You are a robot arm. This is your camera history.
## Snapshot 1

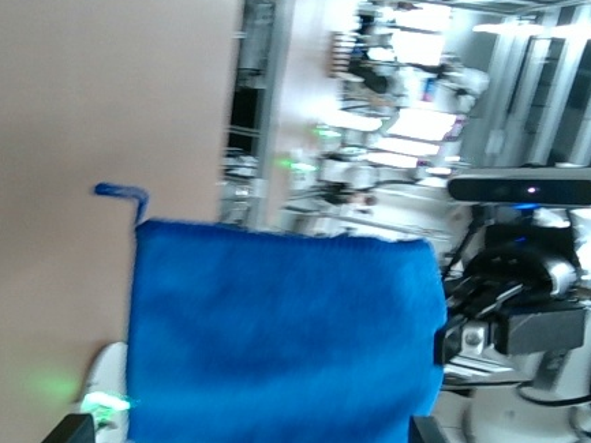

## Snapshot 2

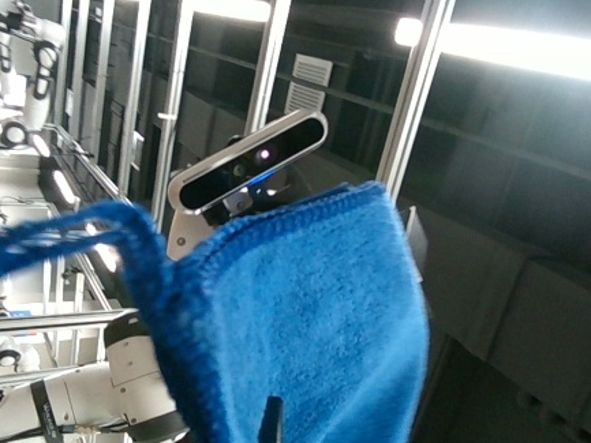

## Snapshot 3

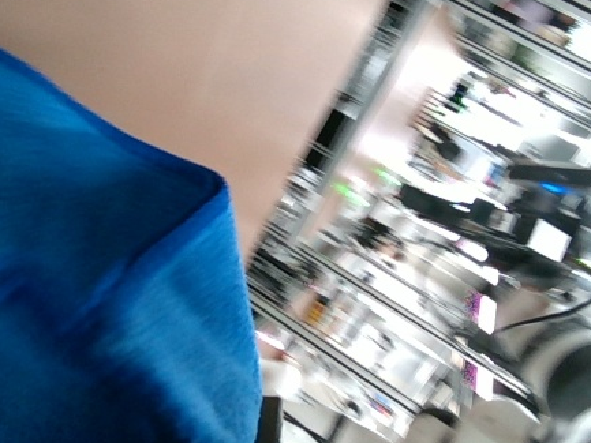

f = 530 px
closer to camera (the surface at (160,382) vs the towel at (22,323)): surface at (160,382)
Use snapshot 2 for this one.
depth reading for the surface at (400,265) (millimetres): 182
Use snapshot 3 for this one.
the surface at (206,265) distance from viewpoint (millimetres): 162
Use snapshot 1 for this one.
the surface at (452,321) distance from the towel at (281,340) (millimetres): 109
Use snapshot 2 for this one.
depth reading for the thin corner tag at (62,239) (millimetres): 100
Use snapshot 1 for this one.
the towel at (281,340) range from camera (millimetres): 313
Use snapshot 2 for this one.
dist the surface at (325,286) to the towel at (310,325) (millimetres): 13
